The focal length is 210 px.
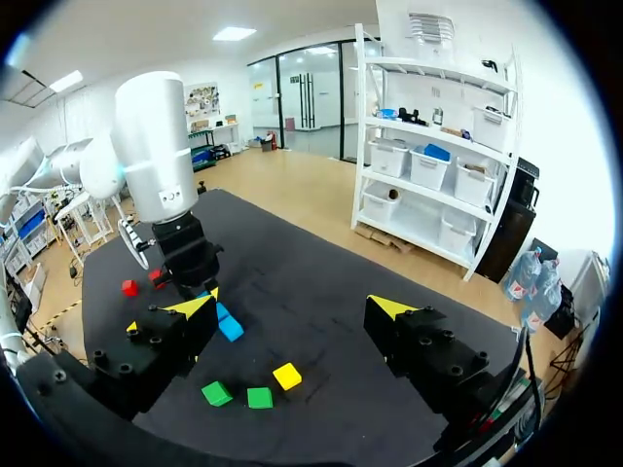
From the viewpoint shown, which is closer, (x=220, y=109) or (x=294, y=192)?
(x=294, y=192)

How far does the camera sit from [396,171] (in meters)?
1.31

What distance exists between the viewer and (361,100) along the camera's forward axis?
120.6 centimetres

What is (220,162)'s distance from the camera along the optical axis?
3.67 meters

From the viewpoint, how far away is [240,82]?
3.62m

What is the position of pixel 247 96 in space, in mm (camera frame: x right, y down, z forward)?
(-1146, -2964, 3925)

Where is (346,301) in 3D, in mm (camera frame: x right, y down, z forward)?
(93, 145, 375)

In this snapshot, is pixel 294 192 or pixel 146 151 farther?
pixel 294 192

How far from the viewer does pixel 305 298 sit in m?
0.39

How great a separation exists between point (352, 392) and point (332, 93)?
3.69 meters

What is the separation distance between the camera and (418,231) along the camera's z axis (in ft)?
4.74

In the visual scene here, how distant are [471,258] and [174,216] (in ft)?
5.78

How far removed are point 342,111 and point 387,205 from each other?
7.515 ft

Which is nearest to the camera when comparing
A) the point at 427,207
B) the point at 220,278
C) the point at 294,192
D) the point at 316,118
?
the point at 220,278

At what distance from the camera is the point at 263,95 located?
381.0 centimetres

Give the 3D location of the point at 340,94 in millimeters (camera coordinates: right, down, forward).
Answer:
(686, -2147, 2807)

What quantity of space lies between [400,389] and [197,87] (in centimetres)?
457.6

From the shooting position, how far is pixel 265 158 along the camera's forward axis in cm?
367.4

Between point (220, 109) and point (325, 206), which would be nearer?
point (325, 206)

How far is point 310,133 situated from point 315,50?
168.2 centimetres

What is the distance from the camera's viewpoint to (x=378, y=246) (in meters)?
1.59

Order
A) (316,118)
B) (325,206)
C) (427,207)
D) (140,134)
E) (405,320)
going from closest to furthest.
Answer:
(405,320), (140,134), (427,207), (325,206), (316,118)

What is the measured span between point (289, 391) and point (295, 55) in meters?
4.32
